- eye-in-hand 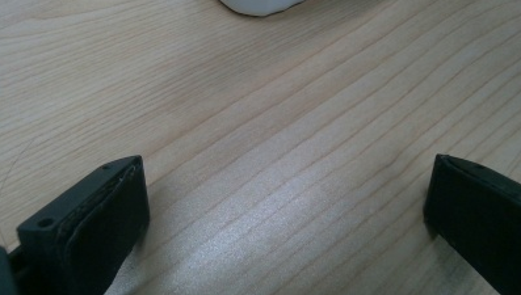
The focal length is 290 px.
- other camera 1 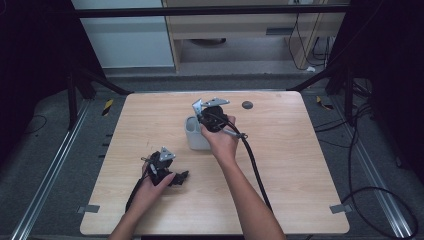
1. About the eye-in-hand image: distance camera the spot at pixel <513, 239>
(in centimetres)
6.1
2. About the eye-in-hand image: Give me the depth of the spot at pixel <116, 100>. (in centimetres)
11.8
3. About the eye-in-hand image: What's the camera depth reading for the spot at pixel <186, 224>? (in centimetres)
9.7
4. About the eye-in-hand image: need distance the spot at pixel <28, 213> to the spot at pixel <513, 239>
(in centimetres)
14.0
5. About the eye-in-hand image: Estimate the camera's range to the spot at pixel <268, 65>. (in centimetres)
12.7
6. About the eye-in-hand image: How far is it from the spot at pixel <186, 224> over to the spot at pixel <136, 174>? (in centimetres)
2.8
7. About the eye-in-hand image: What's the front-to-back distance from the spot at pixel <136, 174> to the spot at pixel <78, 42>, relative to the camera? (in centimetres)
5.4
